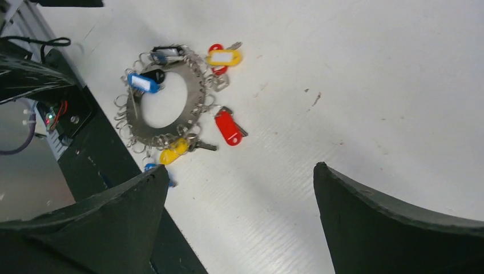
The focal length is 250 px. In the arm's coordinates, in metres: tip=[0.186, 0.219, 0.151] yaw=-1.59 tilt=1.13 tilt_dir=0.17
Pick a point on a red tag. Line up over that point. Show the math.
Red tag: at (224, 121)
Spot straight below the gripper: (287, 178)
Error right in the image ≈ -0.075 m
Error up in the image ≈ 0.074 m
Image right, in the arm's axes = (cos(yaw), sin(yaw)) = (cos(-1.59), sin(-1.59)) = (-0.019, -1.000)
Image up, in the arm's axes = (-sin(yaw), cos(yaw)) = (1.000, -0.019)
Move = error right * image right + error up * image up = -0.075 * (-0.019, -1.000) + 0.074 * (1.000, -0.019) = (0.075, 0.074) m
Goal = tip + move = (0.186, 0.219) + (0.075, 0.074) = (0.261, 0.293) m
Length of the move = sqrt(0.075^2 + 0.074^2) = 0.105 m
Already lined up (within 0.02 m)? 0.105 >= 0.02, so no
